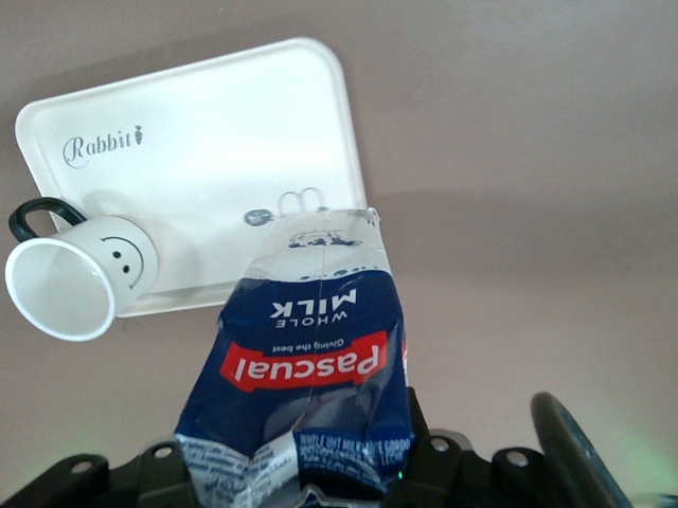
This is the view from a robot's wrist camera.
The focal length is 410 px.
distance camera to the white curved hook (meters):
not in the image
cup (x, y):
column 79, row 275
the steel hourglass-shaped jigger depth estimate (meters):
steel hourglass-shaped jigger not found
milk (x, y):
column 307, row 360
